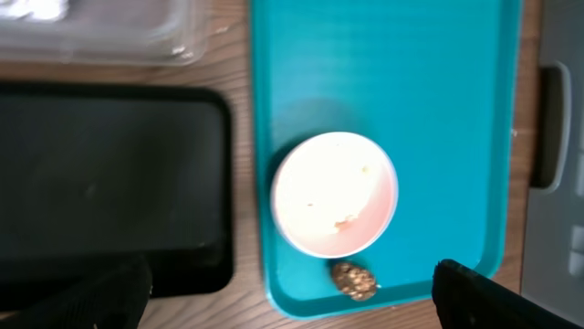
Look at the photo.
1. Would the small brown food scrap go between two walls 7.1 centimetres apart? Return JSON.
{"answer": true}
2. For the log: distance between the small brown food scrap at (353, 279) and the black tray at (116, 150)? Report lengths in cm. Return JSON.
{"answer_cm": 27.2}
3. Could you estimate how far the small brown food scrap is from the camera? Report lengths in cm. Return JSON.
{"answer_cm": 32.2}
